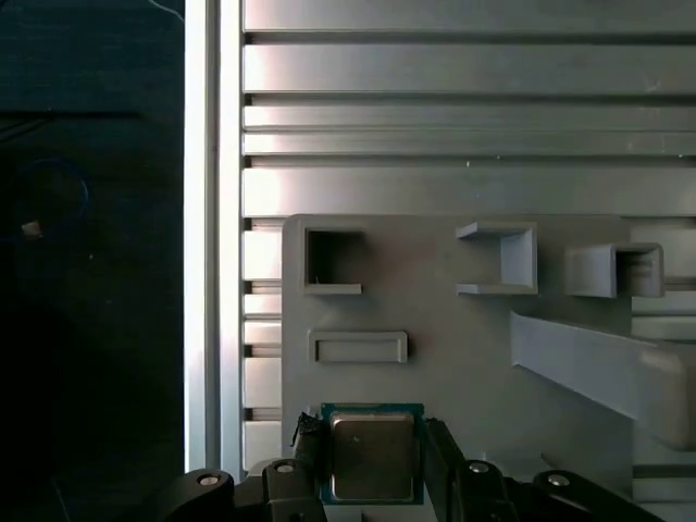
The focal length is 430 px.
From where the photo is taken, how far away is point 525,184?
27.3cm

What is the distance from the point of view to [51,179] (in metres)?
1.122

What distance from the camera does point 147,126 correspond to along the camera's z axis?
1.119m

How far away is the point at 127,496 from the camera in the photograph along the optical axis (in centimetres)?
111.1

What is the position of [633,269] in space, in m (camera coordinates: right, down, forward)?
(0.162, 0.002, 0.242)

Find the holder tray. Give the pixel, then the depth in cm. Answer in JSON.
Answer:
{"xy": [435, 327], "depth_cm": 26.5}

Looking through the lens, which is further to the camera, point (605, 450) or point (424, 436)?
point (605, 450)

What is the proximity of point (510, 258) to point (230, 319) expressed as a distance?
0.175 meters

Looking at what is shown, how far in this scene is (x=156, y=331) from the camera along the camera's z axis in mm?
1108

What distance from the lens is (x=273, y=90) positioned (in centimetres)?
27.3

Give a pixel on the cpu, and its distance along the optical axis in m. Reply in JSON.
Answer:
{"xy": [372, 455], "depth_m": 0.149}

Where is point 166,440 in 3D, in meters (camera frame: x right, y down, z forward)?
(-0.470, 0.452, 1.105)

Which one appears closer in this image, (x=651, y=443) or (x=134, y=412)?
(x=651, y=443)

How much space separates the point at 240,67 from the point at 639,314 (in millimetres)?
301

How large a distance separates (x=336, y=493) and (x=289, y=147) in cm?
20.1

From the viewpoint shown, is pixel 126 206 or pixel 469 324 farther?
pixel 126 206

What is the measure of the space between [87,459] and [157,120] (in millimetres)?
905

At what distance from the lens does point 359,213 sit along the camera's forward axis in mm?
270

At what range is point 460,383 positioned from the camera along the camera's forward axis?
265 millimetres
